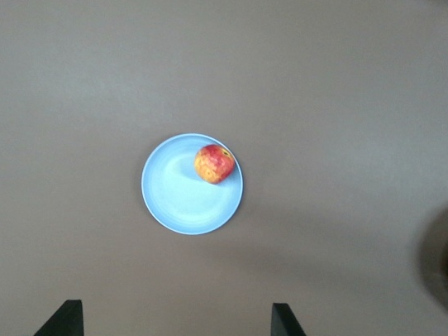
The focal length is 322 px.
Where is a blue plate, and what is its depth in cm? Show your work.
Position in the image: (177, 196)
Opposite edges: (157, 146), (224, 222)
Apparent size = sqrt((224 - 157)**2 + (222 - 146)**2) = 101 px
True size ~ 20.0 cm
Depth = focal length * true size / apparent size = 322 * 20.0 / 101 = 63.8 cm
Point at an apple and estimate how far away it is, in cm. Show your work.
Position in the image: (213, 162)
Opposite edges: (200, 149), (226, 176)
Apparent size = sqrt((226 - 200)**2 + (176 - 149)**2) = 37 px
True size ~ 6.9 cm
Depth = focal length * true size / apparent size = 322 * 6.9 / 37 = 60.0 cm
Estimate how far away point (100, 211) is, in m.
0.675
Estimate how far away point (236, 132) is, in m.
0.639
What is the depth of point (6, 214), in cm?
68.4
